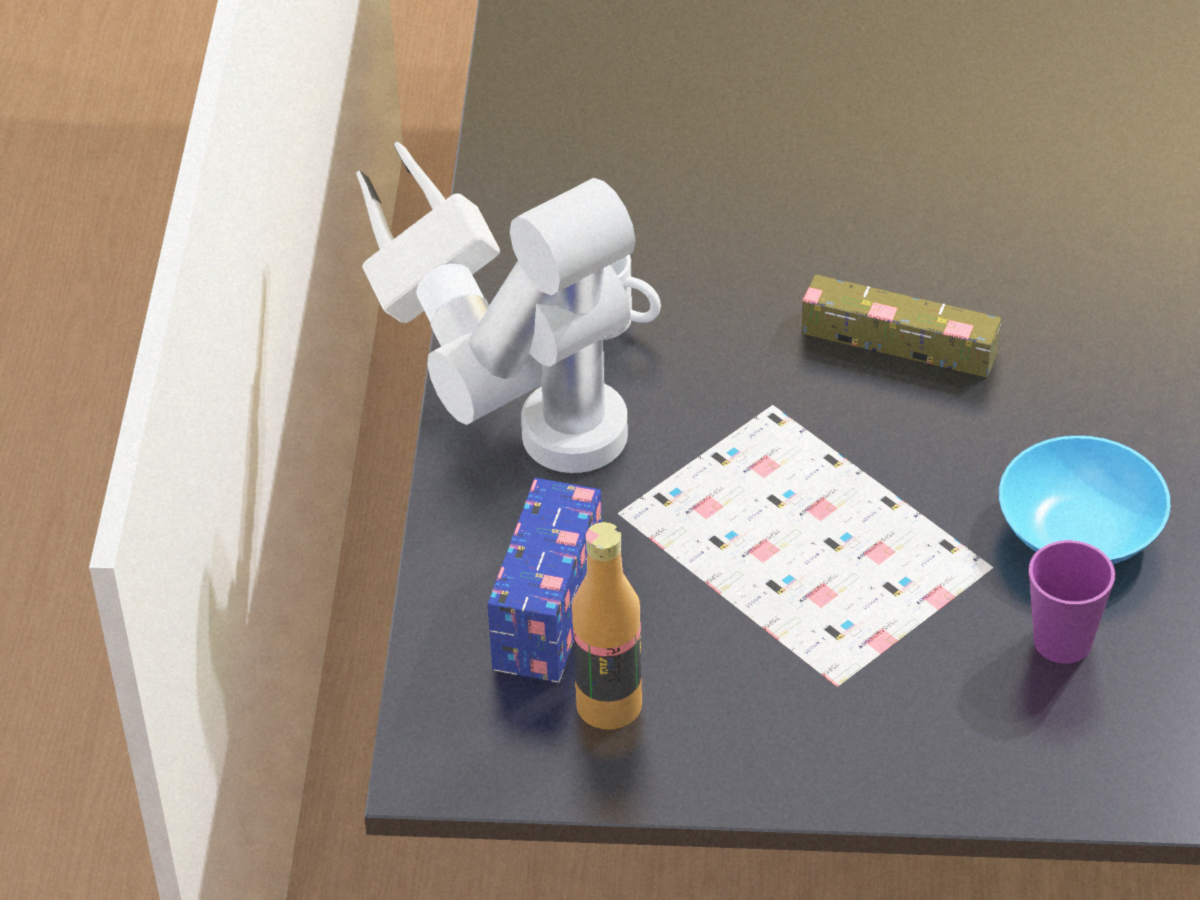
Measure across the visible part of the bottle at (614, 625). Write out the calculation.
True size ~ 5.8 cm
Edges: (573, 627), (639, 624)
Apparent size = sqrt((639 - 573)**2 + (627 - 624)**2) = 66 px
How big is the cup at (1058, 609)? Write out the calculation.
True size ~ 11.0 cm
Edges: (1044, 655), (1081, 542)
Apparent size = sqrt((1081 - 1044)**2 + (655 - 542)**2) = 119 px
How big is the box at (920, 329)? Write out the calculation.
True size ~ 20.3 cm
Edges: (802, 302), (998, 348)
Apparent size = sqrt((998 - 802)**2 + (348 - 302)**2) = 201 px
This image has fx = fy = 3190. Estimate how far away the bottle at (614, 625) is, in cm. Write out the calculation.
Depth = focal length * true size / apparent size = 3190 * 5.8 / 66 = 280.3 cm
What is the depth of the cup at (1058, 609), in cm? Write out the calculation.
Depth = focal length * true size / apparent size = 3190 * 11.0 / 119 = 294.9 cm
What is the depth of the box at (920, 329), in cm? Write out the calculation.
Depth = focal length * true size / apparent size = 3190 * 20.3 / 201 = 322.2 cm
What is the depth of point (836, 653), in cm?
295.7
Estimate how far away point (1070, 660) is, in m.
2.939
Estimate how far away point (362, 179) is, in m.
3.240
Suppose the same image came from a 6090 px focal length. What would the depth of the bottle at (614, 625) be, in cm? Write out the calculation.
Depth = focal length * true size / apparent size = 6090 * 5.8 / 66 = 535.2 cm
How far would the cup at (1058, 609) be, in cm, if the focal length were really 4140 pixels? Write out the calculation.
Depth = focal length * true size / apparent size = 4140 * 11.0 / 119 = 382.7 cm
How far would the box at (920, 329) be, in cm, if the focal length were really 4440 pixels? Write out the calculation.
Depth = focal length * true size / apparent size = 4440 * 20.3 / 201 = 448.4 cm
